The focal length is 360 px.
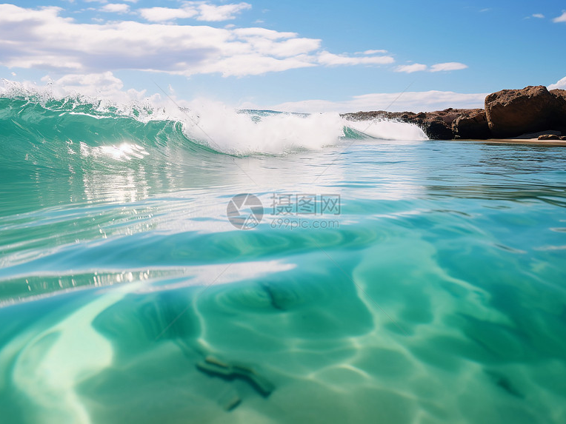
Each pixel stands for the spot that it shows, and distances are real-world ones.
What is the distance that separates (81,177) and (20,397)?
5.82 meters

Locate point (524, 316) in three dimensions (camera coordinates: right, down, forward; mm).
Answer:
(926, 401, 1383)

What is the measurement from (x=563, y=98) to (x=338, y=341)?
20.4 meters

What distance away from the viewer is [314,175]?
19.8ft

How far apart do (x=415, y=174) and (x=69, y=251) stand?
5124 millimetres

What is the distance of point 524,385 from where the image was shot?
1054 millimetres

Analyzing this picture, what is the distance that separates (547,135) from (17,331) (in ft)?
65.1

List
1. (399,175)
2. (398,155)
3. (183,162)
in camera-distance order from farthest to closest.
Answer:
(398,155)
(183,162)
(399,175)

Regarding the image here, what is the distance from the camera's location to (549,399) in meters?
1.01

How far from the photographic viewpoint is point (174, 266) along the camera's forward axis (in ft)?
6.11

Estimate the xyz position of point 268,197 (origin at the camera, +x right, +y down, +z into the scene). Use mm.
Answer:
(-151, -148, 3778)

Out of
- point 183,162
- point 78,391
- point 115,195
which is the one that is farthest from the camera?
point 183,162

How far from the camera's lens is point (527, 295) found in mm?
1523

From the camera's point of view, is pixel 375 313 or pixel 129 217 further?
pixel 129 217

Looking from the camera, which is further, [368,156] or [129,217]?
[368,156]

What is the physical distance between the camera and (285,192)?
4.12 meters

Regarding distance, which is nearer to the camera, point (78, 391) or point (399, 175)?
point (78, 391)

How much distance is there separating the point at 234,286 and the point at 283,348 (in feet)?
1.56

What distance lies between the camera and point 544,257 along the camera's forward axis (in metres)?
1.92

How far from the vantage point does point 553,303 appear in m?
1.47

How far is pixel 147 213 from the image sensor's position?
121 inches

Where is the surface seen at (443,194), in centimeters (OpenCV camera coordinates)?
(169, -18, 380)

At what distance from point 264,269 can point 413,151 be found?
11.3 m
